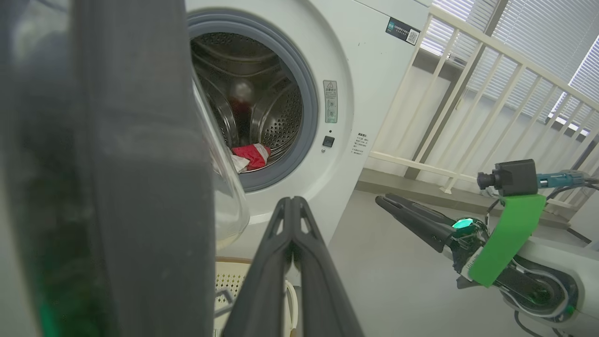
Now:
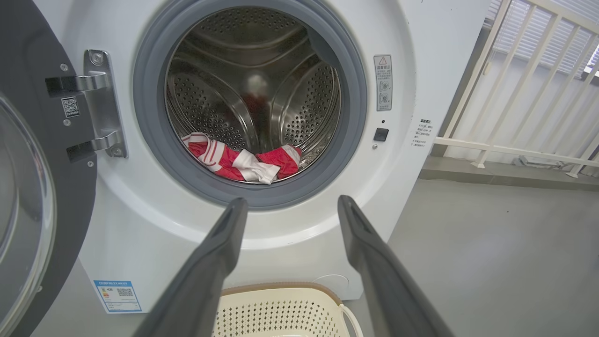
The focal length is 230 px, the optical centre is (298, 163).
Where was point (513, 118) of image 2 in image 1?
[480, 151]
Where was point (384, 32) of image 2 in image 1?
[332, 64]
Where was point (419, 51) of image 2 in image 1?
[357, 81]
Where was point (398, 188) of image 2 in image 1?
[341, 187]
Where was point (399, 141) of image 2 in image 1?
[342, 148]
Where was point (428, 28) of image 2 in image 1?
[364, 65]
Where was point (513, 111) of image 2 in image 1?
[480, 144]
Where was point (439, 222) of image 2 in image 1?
[398, 236]
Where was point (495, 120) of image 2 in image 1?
[463, 151]
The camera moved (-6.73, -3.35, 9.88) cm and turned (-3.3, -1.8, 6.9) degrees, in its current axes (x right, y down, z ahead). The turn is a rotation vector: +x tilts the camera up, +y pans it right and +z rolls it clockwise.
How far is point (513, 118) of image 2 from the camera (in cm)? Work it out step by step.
In image 1: (480, 151)
Lens distortion: too large to triangulate
Estimated depth ≈ 125.6 cm
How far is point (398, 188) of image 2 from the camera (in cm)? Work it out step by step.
In image 1: (341, 187)
Lens distortion: small
Corrected for the turn = (341, 187) rotated by (3.3, 1.8, -6.9) degrees = (350, 168)
Parallax in x = 350 - 398 = -48 px
Pixels from centre = 350 - 298 = 52 px
Depth = (focal length × move right - pixels from centre × move ahead) / parallax = (230 × (-6.73) - 52 × 9.88) / (-48) = (-1547.9 - 513.76) / (-48) = -2061.66 / (-48) = 43.0 cm
